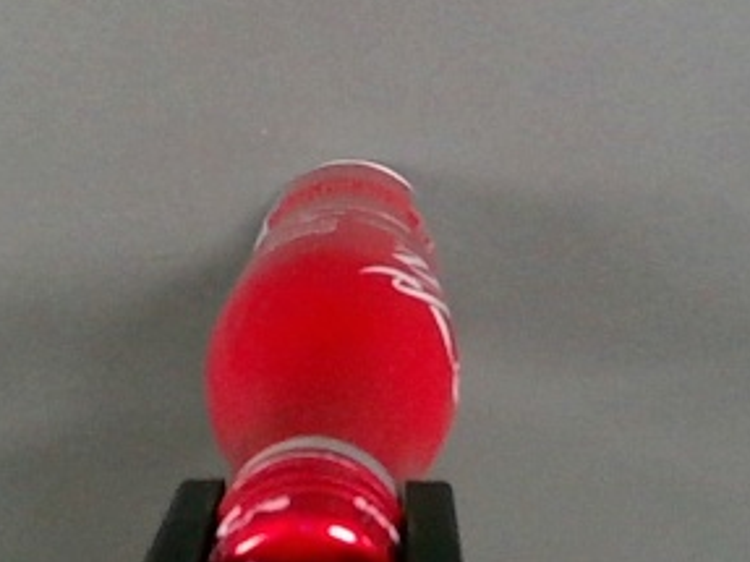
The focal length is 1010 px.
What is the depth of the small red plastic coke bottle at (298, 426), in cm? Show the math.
Physical span ≈ 4.0 cm
Opposite edges: (215, 426), (448, 426)
Apparent span = 448 − 215 = 233 px
Distance from the camera = focal length × physical span ÷ apparent span = 1010 × 4.0 ÷ 233 = 17.3 cm
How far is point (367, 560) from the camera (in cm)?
12.3
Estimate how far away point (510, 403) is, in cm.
31.1
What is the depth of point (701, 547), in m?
0.323
